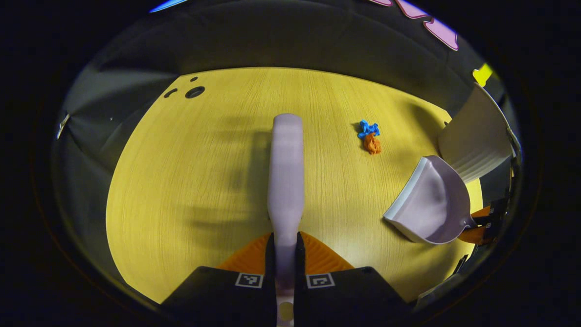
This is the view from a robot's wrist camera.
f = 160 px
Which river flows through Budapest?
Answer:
The Danube flows through Budapest.
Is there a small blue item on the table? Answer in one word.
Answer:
Yes
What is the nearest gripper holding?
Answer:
It is holding a long, pale lilac object that looks like a handle.
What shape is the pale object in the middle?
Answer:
Long and narrow, with rounded ends
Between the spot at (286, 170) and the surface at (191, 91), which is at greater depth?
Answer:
the surface at (191, 91)
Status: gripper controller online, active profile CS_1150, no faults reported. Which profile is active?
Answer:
CS_1150
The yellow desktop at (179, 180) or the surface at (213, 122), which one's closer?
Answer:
the yellow desktop at (179, 180)
